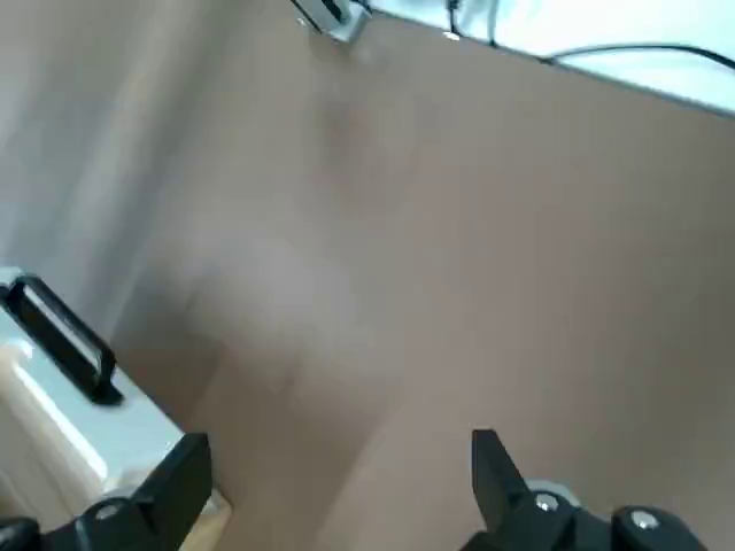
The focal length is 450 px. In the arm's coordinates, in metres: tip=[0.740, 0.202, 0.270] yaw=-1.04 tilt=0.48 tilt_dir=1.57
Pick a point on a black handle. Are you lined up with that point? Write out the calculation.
Black handle: pixel (90, 375)
Where the gripper would land: (483, 370)
Error right in the picture ≈ -0.312 m
Error up in the picture ≈ -0.002 m
Picture right, in the arm's axes = (cos(yaw), sin(yaw)) = (cos(-1.04), sin(-1.04)) = (0.506, -0.862)
Picture up, in the arm's axes = (-sin(yaw), cos(yaw)) = (0.862, 0.506)
Move = error right × picture right + error up × picture up = -0.312 × (0.506, -0.862) + (-0.002) × (0.862, 0.506) = (-0.160, 0.268) m
Target = tip + move = (0.740, 0.202) + (-0.160, 0.268) = (0.580, 0.470) m
Distance to move = √((-0.160)² + 0.268²) = 0.312 m
Lined up (within 0.02 m)? 0.312 ≥ 0.02, so no
